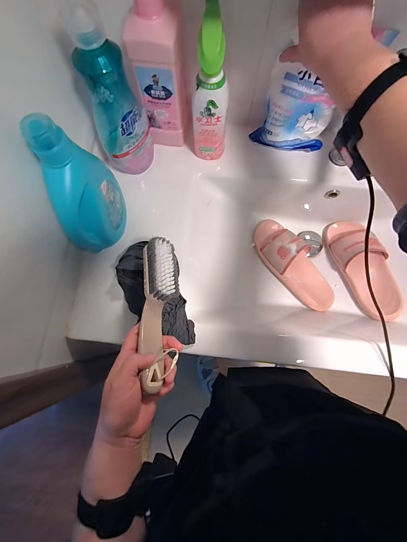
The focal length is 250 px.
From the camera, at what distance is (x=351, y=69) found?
0.854 ft

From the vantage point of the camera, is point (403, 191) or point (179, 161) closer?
point (403, 191)

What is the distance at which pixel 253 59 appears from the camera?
443 millimetres

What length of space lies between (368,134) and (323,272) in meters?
0.46

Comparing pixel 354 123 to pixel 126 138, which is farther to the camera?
pixel 126 138

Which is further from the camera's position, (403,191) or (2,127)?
(2,127)

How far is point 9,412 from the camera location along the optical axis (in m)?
0.32

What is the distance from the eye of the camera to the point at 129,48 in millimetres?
371

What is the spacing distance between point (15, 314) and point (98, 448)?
0.662ft

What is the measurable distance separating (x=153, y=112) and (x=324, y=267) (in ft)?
1.79

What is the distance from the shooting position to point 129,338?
0.33 meters

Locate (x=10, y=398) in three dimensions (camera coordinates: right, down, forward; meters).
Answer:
(-0.247, 0.164, 0.317)

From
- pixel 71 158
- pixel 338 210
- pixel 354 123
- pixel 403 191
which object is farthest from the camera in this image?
pixel 338 210

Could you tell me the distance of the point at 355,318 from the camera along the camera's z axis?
595 mm

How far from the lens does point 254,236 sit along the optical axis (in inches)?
24.48

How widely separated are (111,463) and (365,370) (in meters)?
0.44

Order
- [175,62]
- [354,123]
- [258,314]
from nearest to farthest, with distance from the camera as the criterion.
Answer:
1. [354,123]
2. [175,62]
3. [258,314]

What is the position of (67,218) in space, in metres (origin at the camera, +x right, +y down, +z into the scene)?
(-0.195, -0.076, 0.356)

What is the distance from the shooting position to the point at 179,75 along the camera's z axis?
428 mm

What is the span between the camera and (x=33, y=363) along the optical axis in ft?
1.22

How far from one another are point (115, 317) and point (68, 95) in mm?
381

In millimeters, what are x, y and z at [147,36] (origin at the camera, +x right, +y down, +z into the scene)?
(-80, -336, 355)

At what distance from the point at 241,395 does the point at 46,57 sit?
532 mm
